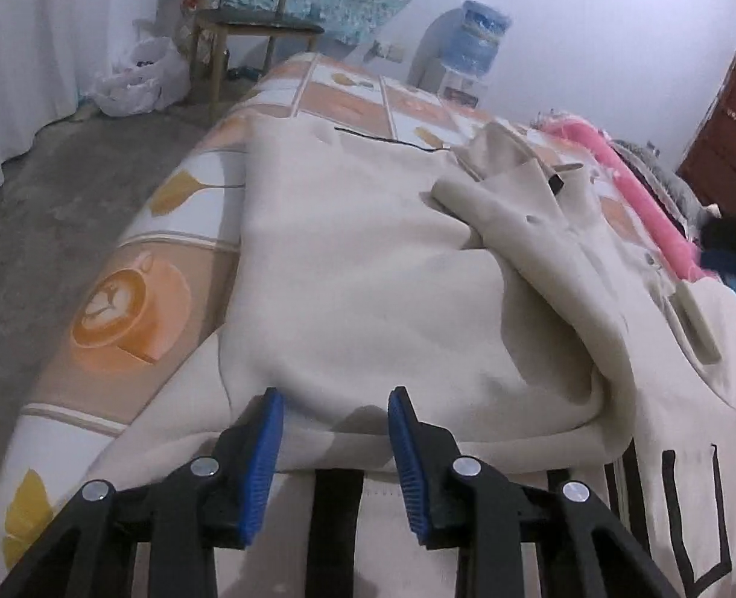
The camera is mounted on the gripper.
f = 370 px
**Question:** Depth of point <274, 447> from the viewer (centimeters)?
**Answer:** 9.9 centimeters.

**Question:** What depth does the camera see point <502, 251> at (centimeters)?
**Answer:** 19.8 centimeters.

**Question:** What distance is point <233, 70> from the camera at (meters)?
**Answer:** 1.496 meters.

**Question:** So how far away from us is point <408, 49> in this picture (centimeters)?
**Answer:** 161.7 centimeters.

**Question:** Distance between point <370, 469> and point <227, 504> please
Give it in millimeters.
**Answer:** 67 millimeters.

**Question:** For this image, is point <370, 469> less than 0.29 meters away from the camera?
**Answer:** Yes.

